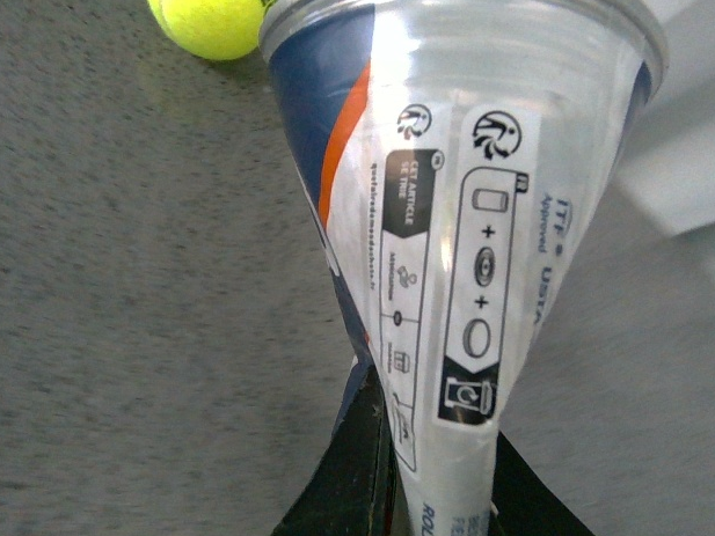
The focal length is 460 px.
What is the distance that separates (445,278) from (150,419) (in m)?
0.181

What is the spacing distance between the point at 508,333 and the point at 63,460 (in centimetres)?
19.3

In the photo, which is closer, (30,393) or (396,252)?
(396,252)

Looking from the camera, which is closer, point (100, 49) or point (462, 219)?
point (462, 219)

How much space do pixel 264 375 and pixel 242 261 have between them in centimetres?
5.9

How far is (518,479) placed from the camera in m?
0.066

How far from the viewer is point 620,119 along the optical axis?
0.249ft

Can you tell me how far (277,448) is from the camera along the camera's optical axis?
0.714 feet

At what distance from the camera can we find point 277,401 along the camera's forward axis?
22.5 centimetres

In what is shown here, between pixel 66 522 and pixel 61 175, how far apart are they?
148 mm

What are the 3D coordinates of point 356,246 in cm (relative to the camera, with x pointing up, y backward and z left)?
(0.3, -7.0, 0.0)

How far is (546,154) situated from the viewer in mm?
63

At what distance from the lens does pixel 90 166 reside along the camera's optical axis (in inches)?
8.58

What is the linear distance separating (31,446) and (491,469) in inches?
7.47

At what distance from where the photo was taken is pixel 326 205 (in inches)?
2.95

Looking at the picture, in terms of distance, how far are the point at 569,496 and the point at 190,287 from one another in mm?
266

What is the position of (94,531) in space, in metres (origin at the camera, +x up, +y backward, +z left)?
(-0.103, -0.177, 0.103)

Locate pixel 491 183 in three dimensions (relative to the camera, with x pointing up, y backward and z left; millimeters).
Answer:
(11, -61, -18)

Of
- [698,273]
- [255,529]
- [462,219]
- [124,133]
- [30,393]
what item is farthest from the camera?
[698,273]

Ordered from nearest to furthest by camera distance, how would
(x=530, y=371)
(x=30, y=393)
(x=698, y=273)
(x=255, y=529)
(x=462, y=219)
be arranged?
(x=462, y=219)
(x=30, y=393)
(x=255, y=529)
(x=530, y=371)
(x=698, y=273)

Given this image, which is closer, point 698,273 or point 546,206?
point 546,206

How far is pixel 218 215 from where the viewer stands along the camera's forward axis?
9.41 inches

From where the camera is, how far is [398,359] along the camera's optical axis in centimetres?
6.4
